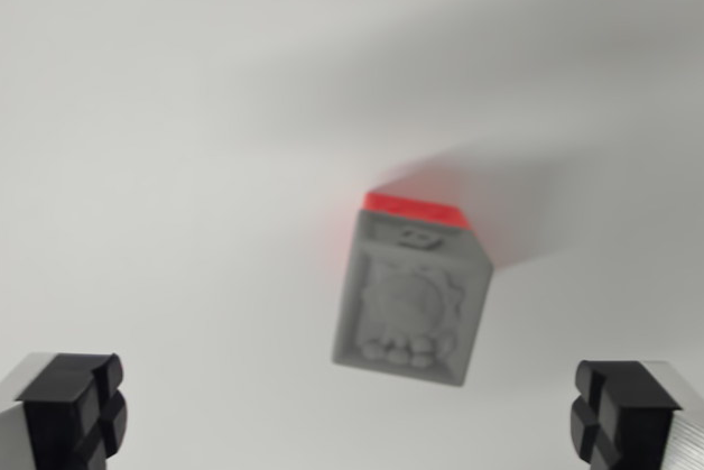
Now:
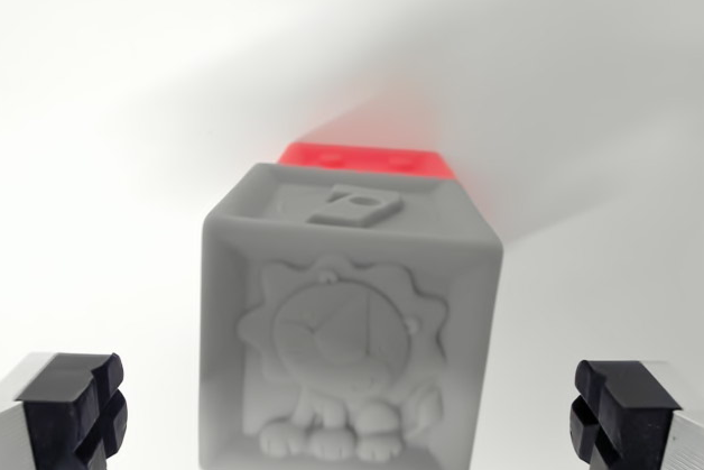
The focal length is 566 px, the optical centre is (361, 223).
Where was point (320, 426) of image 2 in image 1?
[393, 346]
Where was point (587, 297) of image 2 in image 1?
[547, 310]
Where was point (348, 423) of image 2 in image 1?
[407, 346]
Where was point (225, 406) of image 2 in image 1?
[349, 331]
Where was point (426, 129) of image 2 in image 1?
[453, 192]
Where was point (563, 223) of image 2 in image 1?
[535, 260]
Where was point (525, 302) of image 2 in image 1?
[506, 309]
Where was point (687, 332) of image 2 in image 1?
[611, 341]
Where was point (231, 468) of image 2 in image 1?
[347, 363]
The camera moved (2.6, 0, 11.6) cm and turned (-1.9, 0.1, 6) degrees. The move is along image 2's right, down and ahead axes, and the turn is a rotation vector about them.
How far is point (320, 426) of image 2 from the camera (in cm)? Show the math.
In image 1: (393, 346)
Lens distortion: small
Corrected for the turn = (393, 346) rotated by (1.9, -0.1, -6) degrees = (403, 323)
Shift in y = 323 - 426 = -103 px
Pixels from centre = 323 - 223 = 100 px
Depth = (focal length · move down - pixels from centre · move ahead) / shift = (566 · 0 - 100 · 11.6) / (-103) = (0 - 1160) / (-103) = -1160 / (-103) = 11.3 cm
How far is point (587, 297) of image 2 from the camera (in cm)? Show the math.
In image 1: (547, 310)
Lens distortion: small
Corrected for the turn = (547, 310) rotated by (1.9, -0.1, -6) degrees = (552, 271)
Shift in x = 552 - 587 = -35 px
Pixels from centre = 552 - 361 = 191 px
Depth = (focal length · move right - pixels from centre · move ahead) / shift = (566 · 2.6 - 191 · 11.6) / (-35) = (1471.6 - 2215.6) / (-35) = -744 / (-35) = 21.3 cm
